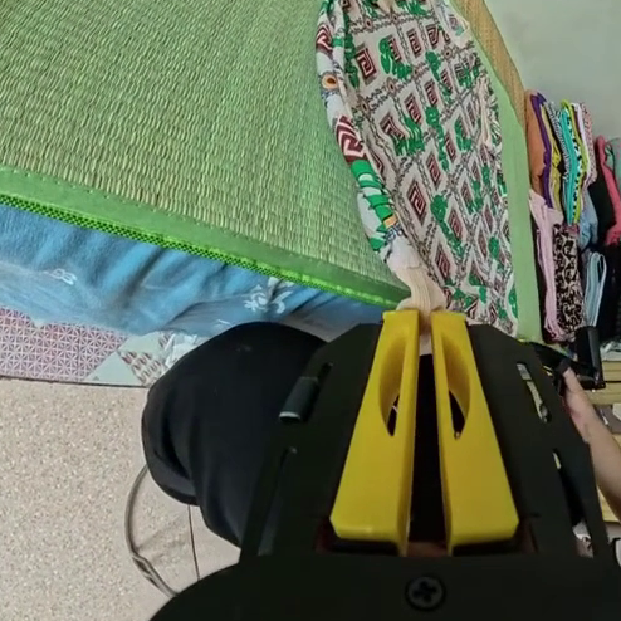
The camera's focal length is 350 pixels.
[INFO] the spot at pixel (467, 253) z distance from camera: 51.1 cm
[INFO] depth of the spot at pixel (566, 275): 87.4 cm
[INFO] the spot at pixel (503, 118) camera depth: 79.8 cm
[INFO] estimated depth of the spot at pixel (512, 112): 88.0 cm
